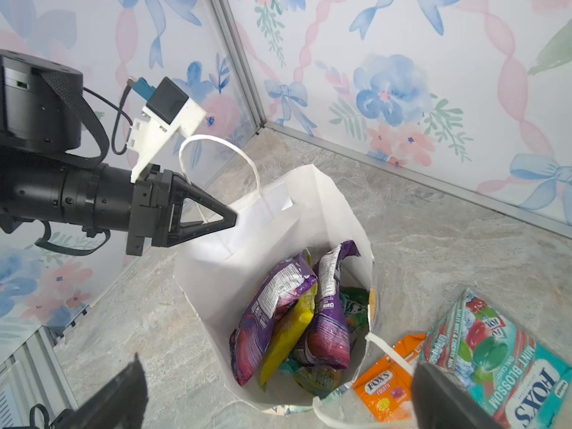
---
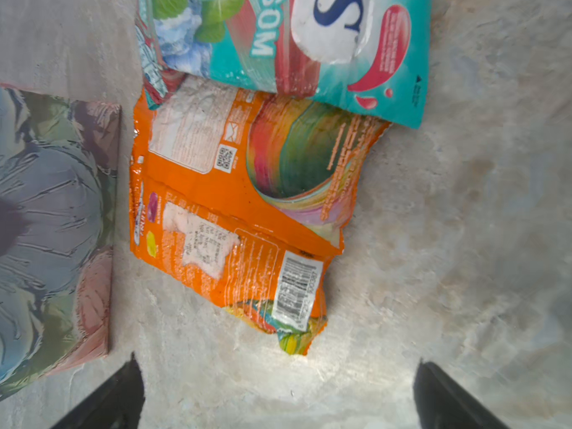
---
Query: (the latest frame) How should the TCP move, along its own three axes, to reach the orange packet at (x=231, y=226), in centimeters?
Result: 2.2 centimeters left, 2.1 centimeters up and 6.1 centimeters forward
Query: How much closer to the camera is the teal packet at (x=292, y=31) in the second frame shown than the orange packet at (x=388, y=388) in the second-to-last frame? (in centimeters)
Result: 27.2 centimeters
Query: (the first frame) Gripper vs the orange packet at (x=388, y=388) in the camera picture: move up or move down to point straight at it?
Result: Down
